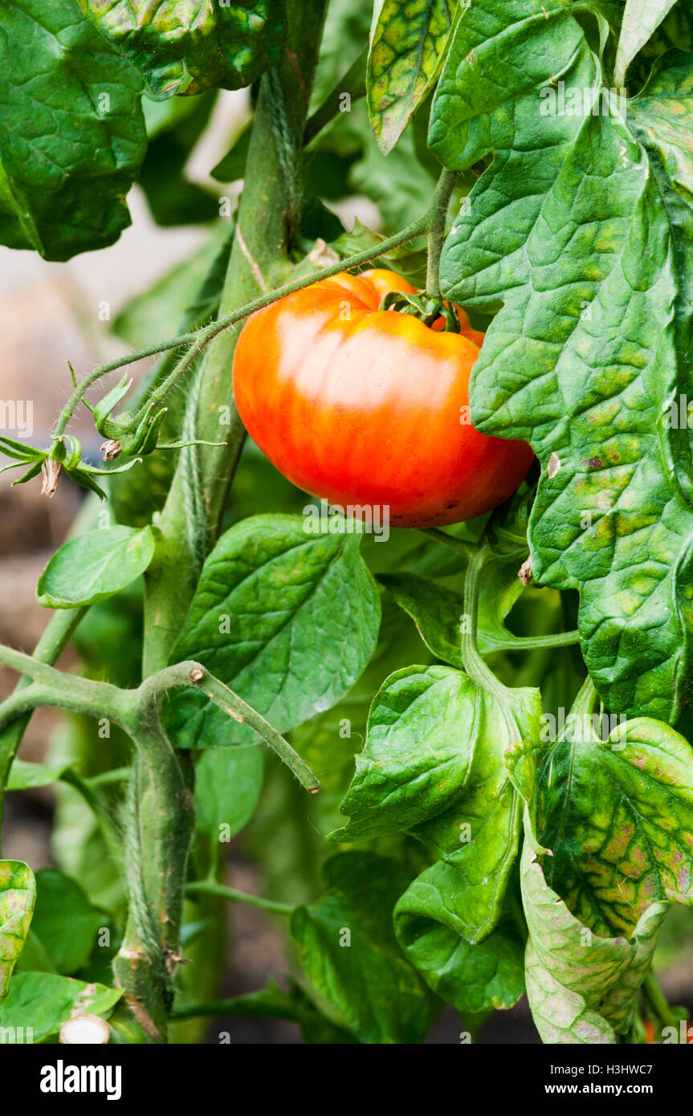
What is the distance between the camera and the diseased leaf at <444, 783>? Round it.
roughly 41 centimeters

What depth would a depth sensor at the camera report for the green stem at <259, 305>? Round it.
roughly 42 centimeters

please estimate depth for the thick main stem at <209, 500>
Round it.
roughly 49 centimeters

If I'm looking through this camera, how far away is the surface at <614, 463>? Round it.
roughly 39 centimeters

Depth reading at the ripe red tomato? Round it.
roughly 40 centimeters

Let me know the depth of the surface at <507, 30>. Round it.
roughly 39 centimeters

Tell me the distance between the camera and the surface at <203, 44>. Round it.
roughly 41 centimeters

